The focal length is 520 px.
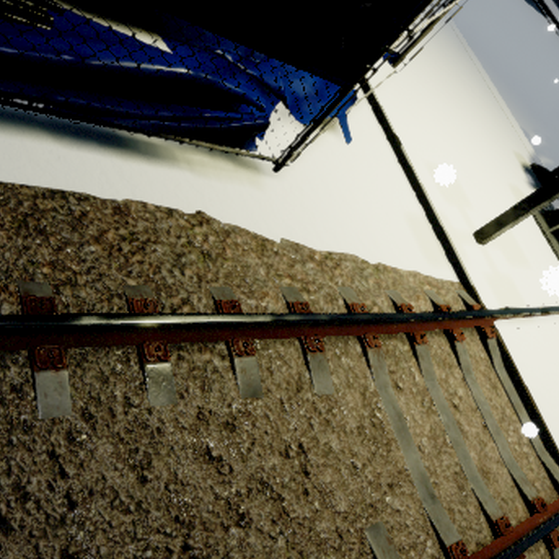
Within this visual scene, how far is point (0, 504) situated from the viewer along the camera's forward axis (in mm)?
2290

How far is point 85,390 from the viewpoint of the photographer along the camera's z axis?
9.24 feet

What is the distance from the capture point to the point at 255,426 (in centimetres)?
342

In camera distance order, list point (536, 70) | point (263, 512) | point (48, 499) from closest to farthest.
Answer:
point (48, 499) → point (263, 512) → point (536, 70)

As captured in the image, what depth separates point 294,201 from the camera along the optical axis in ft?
17.3

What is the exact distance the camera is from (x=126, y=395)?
2951 mm

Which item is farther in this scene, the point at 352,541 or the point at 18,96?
the point at 18,96

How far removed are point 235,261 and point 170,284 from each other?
744mm

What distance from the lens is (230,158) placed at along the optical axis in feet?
16.4

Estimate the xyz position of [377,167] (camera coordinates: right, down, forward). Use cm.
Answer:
(122, -140, 679)

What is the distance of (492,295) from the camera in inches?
259

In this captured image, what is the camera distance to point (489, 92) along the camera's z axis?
11.6m

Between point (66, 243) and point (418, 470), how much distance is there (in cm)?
320

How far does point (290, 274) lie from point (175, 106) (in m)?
1.74

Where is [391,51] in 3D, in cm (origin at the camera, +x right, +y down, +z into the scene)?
(89, -181, 437)

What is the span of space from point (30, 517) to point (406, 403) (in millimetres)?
3213

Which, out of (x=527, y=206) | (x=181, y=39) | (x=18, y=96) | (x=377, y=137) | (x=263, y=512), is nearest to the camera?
(x=263, y=512)

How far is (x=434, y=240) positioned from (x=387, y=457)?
11.3ft

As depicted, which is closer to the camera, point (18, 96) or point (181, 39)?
point (18, 96)

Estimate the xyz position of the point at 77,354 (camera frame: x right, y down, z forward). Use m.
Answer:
(-1.15, 0.43, 2.89)

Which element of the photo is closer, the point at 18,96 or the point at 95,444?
the point at 95,444

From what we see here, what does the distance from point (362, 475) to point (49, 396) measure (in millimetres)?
2308

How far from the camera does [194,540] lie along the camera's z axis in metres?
2.76
